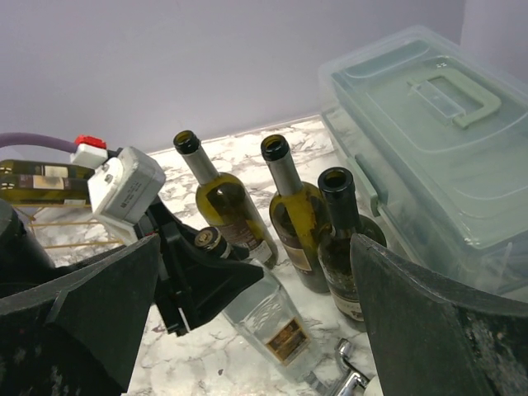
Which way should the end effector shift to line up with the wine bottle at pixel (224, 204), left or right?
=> left
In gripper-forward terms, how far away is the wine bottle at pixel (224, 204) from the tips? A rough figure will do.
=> 8 in
